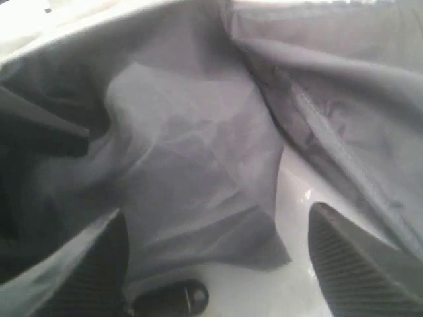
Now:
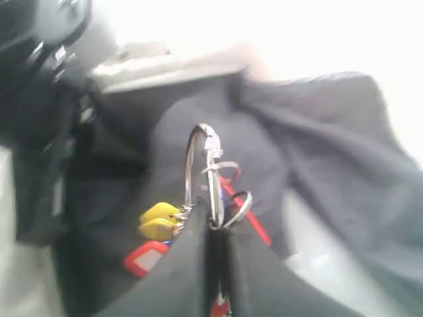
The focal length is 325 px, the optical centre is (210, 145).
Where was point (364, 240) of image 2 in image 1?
[398, 236]
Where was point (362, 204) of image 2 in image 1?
[400, 176]
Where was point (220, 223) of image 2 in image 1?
moved
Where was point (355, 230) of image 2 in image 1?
[386, 220]
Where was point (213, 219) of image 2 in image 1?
moved
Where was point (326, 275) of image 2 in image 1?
hidden
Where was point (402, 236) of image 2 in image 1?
out of view
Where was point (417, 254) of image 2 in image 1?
out of view
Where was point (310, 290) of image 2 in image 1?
on the gripper
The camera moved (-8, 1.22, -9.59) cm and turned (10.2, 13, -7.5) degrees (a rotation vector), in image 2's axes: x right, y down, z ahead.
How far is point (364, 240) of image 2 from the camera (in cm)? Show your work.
In image 1: (398, 236)
Lens distortion: small
With the camera's turn undone = (398, 236) rotated by (-10.2, -13, 7.5) degrees = (303, 309)
Shift in y = 309 − 240 = 69 px
Pixels from centre = 309 − 145 = 164 px
Depth = (focal length × move down − pixels from centre × move ahead) ÷ shift = (325 × 1.22 − 164 × (-9.59)) ÷ 69 = (396.5 − (-1572.76)) ÷ 69 = 1969.26 ÷ 69 = 28.5 cm
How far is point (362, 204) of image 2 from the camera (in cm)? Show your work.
In image 1: (400, 176)
Lens distortion: small
With the camera's turn undone = (400, 176) rotated by (-10.2, -13, 7.5) degrees = (308, 249)
Shift in x = 308 − 362 = -54 px
Pixels from centre = 308 − 210 = 98 px
Depth = (focal length × move right − pixels from centre × move ahead) ÷ shift = (325 × (-8) − 98 × (-9.59)) ÷ (-54) = (-2600 − (-939.82)) ÷ (-54) = -1660.18 ÷ (-54) = 30.7 cm
